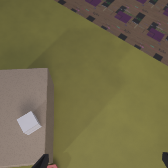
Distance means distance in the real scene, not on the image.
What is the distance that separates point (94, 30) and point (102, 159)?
10.91 inches

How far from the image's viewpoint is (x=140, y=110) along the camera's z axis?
0.30 metres

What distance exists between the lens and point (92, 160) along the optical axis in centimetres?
26.0

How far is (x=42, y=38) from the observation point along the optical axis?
0.37 metres

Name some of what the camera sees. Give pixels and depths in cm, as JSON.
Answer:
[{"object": "box", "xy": [10, 105], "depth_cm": 22.9}, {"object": "cube", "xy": [29, 123], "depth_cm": 20.0}]

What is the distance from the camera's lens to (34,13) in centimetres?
40.3

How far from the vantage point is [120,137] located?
27.6 centimetres

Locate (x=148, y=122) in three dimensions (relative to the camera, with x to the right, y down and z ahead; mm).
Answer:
(116, 70, 288)

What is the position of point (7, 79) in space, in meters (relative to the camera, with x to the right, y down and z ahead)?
(-0.113, -0.007, 0.247)

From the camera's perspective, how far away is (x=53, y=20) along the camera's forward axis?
1.294 ft

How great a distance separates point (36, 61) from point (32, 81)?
0.346 ft

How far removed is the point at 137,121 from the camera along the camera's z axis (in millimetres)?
288

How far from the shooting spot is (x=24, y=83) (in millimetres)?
245

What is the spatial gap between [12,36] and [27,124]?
0.25 m
